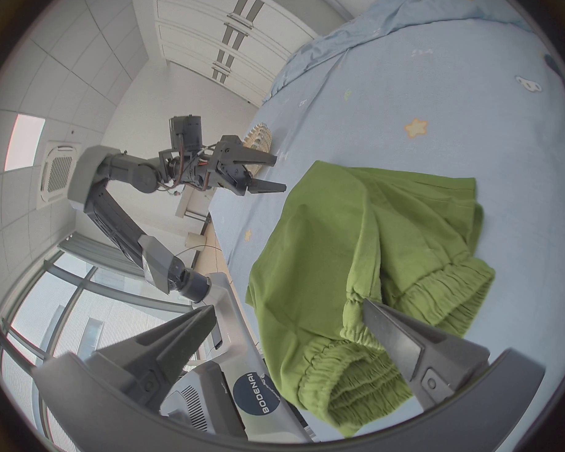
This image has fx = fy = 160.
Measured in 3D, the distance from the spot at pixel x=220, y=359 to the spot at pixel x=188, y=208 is 3.423m.
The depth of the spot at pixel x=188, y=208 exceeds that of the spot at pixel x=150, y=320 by 1.118m.
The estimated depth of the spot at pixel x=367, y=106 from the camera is 0.237m.
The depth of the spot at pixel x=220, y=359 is 0.229m.
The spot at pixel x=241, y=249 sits 0.438m from the camera.
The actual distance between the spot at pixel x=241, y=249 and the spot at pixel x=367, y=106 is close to 0.451m.
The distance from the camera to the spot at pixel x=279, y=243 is 0.221m.
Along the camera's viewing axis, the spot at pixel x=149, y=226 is 2.752m out.
